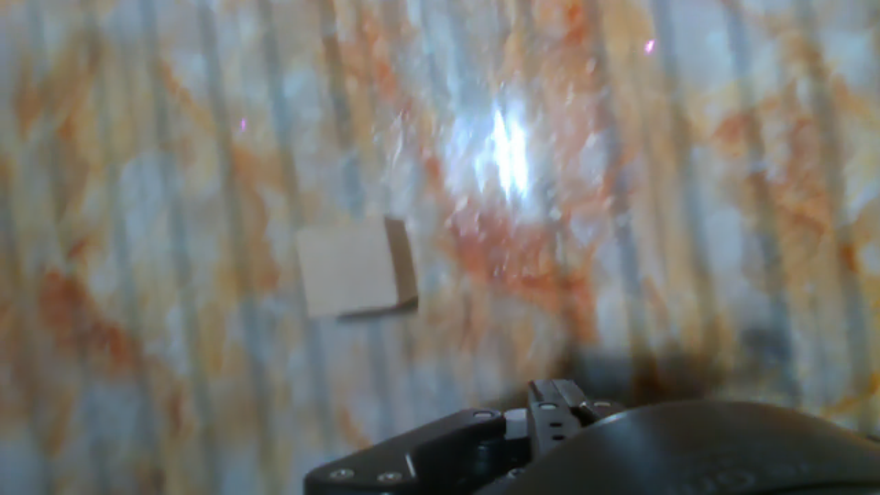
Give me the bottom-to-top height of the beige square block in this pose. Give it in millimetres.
63
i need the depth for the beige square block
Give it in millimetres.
379
